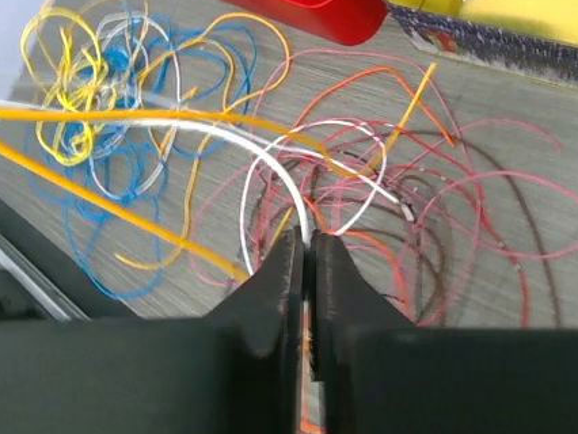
- Could you figure out which of the point at (552, 257) and the point at (277, 64) is farther away?
- the point at (277, 64)
- Guess how far the point at (52, 145) is from the lens. Report lengths in inches.
- approximately 20.9 inches
- Is the point at (171, 309) out past 30 inches from the camera? Write 1 for yes and 0 for no.
- 0
